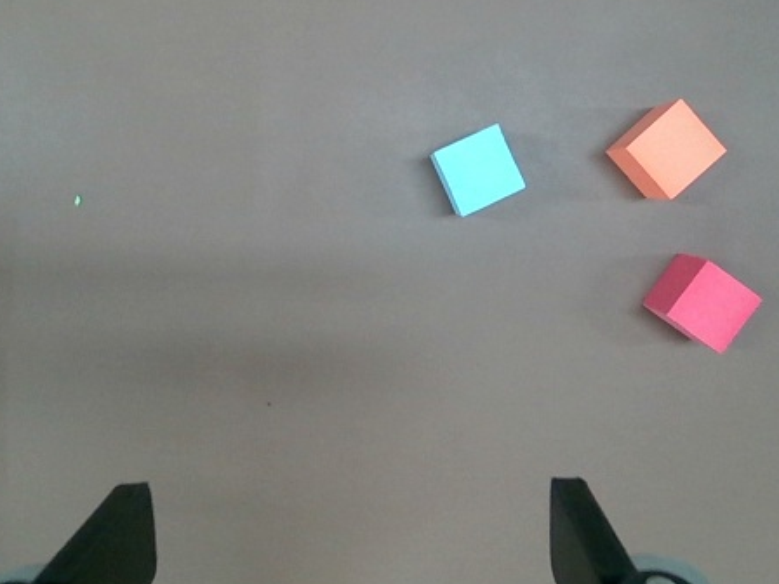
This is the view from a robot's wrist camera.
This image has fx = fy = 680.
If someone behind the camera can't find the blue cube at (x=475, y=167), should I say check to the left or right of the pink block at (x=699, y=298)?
left
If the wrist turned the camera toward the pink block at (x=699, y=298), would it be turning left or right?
right
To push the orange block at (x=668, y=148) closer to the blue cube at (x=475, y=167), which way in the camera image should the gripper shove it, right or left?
left
